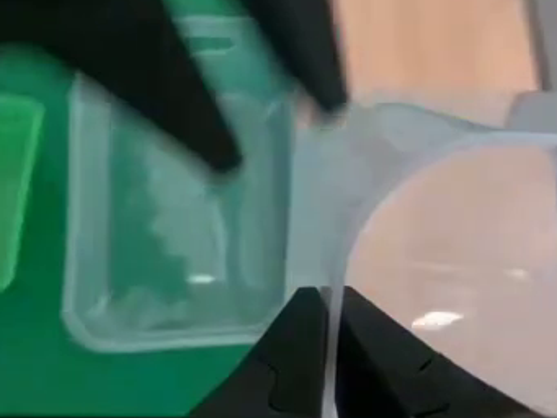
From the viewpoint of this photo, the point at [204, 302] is 13.9 inches away.
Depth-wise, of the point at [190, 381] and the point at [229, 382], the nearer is the point at [229, 382].
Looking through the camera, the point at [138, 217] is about 14.2 inches away.
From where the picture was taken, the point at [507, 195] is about 6.7 inches away.
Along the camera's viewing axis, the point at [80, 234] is 13.6 inches out.
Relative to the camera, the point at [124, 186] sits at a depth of 14.3 inches.
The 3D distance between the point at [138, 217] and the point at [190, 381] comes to 4.5 inches.
